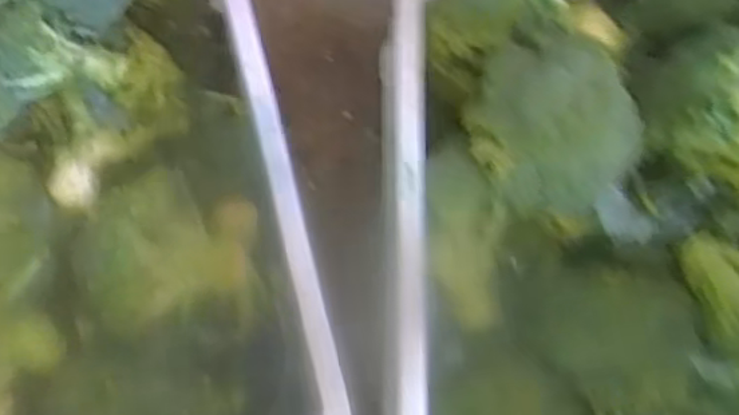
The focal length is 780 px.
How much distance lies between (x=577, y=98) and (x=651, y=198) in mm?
121

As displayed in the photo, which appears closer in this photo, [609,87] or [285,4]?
[609,87]

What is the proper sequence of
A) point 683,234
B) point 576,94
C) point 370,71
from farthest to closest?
1. point 370,71
2. point 683,234
3. point 576,94

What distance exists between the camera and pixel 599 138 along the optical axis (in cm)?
52.5

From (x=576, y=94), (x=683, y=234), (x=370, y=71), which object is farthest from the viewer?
(x=370, y=71)

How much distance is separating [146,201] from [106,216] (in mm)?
35

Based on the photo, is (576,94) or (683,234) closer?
(576,94)

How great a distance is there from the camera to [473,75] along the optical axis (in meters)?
0.637

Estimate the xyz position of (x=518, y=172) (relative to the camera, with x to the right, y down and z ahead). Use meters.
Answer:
(0.105, -0.025, 0.546)

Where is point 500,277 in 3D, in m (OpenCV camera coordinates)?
(0.102, 0.055, 0.605)

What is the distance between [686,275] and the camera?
59.1 cm

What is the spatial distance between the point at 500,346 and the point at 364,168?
1.062ft

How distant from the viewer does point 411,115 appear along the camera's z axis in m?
0.582

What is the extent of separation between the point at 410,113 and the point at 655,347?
0.243 metres

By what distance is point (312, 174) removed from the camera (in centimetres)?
86.7

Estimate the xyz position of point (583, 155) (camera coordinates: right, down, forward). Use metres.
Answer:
(0.144, -0.035, 0.524)

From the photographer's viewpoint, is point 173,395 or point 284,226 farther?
point 173,395

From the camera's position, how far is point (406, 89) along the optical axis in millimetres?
597

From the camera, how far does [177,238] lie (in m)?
0.638

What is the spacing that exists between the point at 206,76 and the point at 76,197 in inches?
8.26

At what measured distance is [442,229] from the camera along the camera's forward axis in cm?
61.9

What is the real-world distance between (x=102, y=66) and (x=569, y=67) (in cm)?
36.1

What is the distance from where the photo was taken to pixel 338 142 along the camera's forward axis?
34.25 inches
